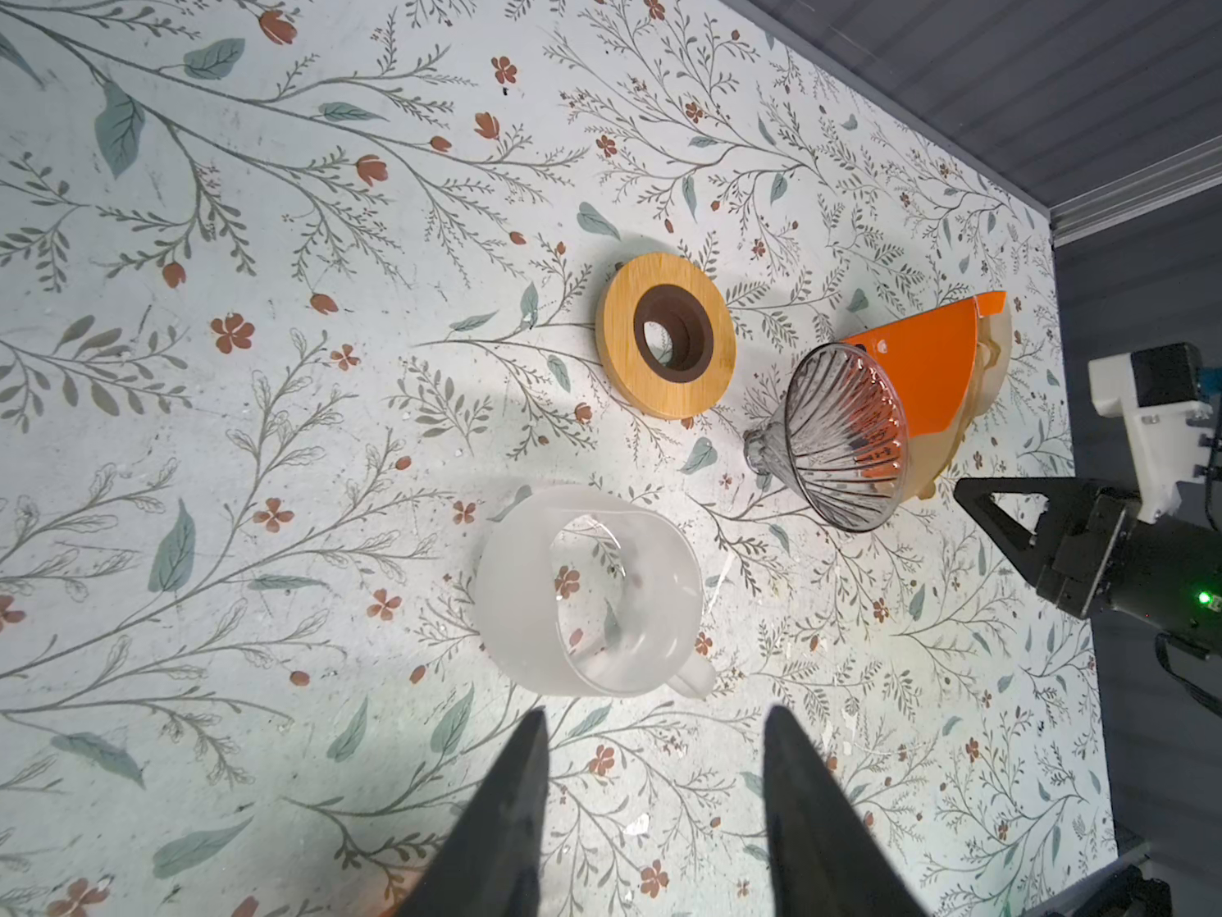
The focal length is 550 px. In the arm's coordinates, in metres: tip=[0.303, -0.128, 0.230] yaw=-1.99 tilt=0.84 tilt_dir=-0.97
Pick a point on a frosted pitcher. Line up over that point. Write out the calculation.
Frosted pitcher: at (590, 588)
Going straight down, the gripper lands at: (423, 623)
Error right in the image ≈ 0.091 m
Error up in the image ≈ 0.013 m
Image right, in the arm's axes = (cos(yaw), sin(yaw)) = (cos(-1.99), sin(-1.99)) = (-0.407, -0.913)
Image up, in the arm's axes = (-sin(yaw), cos(yaw)) = (0.913, -0.407)
Move = error right × image right + error up × image up = 0.091 × (-0.407, -0.913) + 0.013 × (0.913, -0.407) = (-0.025, -0.088) m
Goal = tip + move = (0.303, -0.128) + (-0.025, -0.088) = (0.278, -0.216) m
Length of the move = √((-0.025)² + (-0.088)²) = 0.091 m
Lined up before moving (within 0.02 m)? 0.091 ≥ 0.02, so no
